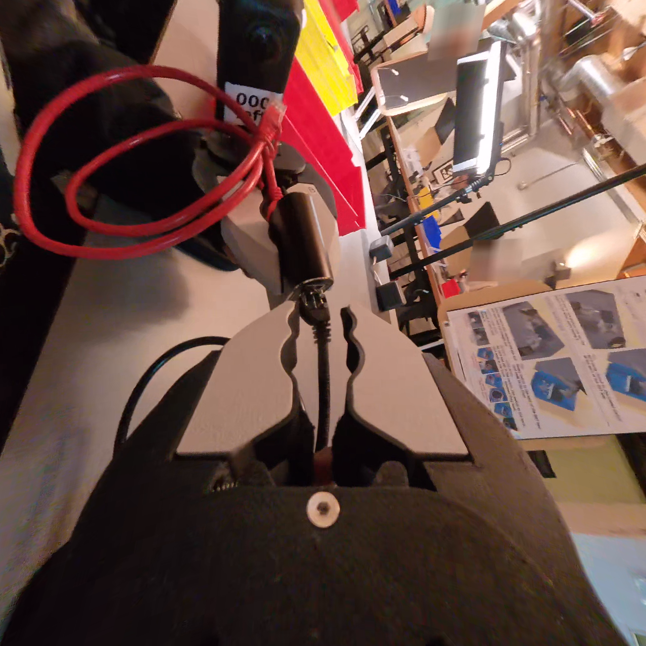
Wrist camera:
Estimate how far the point at (x=82, y=547) lies from the point at (x=156, y=206) in the physical scene.
Options: 19.0 centimetres | 29.4 centimetres
29.4 centimetres
Camera-to-point at (x=295, y=35) range?
Options: 7.6 centimetres | 16.2 centimetres
16.2 centimetres
How far does the point at (x=589, y=150) lie from the point of view of this shot?
Options: 381.9 centimetres | 945.2 centimetres | 600.8 centimetres | 1486.9 centimetres
381.9 centimetres
What depth would a depth sensor at the camera report for the point at (x=549, y=602)?
Options: 8.3 centimetres | 0.9 centimetres | 4.0 centimetres | 1.9 centimetres
4.0 centimetres
What is the distance between the camera and the point at (x=82, y=547)?
Options: 2.5 centimetres | 1.3 centimetres | 0.7 centimetres | 4.8 centimetres
4.8 centimetres
What is the range offset of the point at (x=430, y=149) behind the point at (x=156, y=206)?
Options: 346.3 centimetres | 231.9 centimetres
231.9 centimetres
Does the point at (x=621, y=257) sit beyond the 700 centimetres mark from the camera?
Options: Yes | No
No
How far would I have to move to get from the point at (x=295, y=35) to the point at (x=549, y=602) in a straight line?
Options: 13.2 centimetres | 90.1 centimetres | 47.6 centimetres | 25.1 centimetres
25.1 centimetres
